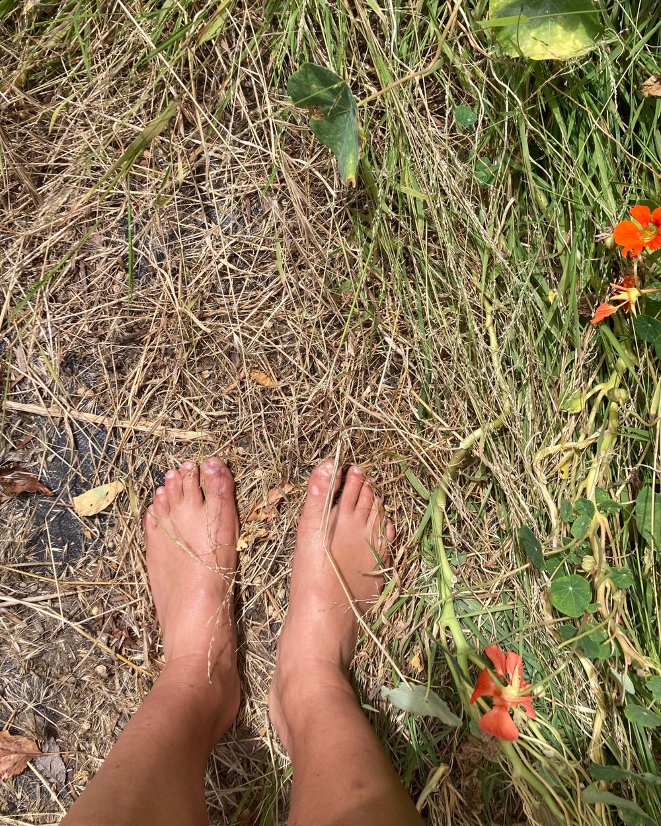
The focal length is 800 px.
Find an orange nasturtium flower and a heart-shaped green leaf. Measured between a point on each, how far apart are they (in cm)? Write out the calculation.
Orange nasturtium flower: pixel (503, 694), depth ≈ 60.5 cm
Heart-shaped green leaf: pixel (330, 114), depth ≈ 64.8 cm
Gap in the image plane ≈ 47.3 cm
Depth gap = 64.8 - 60.5 = 4.3 cm
Total distance = √(gap in the image plane² + depth gap²) = √(47.3² + 4.3²) = 47.5 cm
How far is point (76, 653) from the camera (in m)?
0.777
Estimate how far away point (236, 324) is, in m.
0.766
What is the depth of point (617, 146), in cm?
69.7
